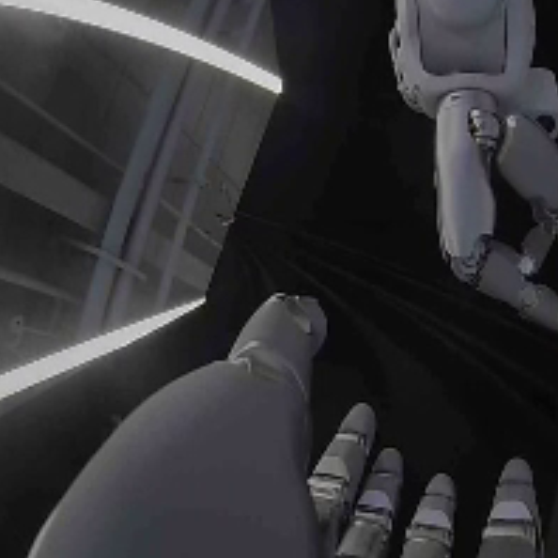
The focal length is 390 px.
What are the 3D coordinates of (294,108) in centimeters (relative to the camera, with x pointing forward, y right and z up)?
(165.7, 7.3, 60.0)

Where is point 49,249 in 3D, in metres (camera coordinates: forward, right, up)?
(2.158, -1.425, 0.185)

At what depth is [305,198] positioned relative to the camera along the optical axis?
1501mm

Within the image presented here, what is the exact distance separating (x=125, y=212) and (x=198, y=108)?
92.4 centimetres

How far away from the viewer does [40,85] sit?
1.996 meters

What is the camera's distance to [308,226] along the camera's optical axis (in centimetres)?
146.1

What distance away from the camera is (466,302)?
1097 mm

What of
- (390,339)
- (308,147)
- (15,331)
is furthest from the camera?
(15,331)

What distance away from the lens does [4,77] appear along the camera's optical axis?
179.8 centimetres

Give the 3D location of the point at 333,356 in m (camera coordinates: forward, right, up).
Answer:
(1.053, 0.153, -0.169)

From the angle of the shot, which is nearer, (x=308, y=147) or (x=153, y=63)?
(x=308, y=147)

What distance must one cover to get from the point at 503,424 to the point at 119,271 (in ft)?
7.542

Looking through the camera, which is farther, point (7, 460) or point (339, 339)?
point (339, 339)

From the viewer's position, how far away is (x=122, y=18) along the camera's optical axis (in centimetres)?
153.3

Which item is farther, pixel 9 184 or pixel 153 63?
pixel 153 63

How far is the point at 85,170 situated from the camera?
234.1 centimetres

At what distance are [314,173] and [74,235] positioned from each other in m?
1.647

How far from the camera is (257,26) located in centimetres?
324.0

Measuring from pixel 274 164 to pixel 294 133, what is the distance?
136 mm

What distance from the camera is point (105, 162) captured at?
2453mm

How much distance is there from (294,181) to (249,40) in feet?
7.261

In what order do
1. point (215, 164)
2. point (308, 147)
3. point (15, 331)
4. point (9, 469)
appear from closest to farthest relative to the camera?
point (9, 469), point (308, 147), point (15, 331), point (215, 164)

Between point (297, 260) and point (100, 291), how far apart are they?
1583 mm
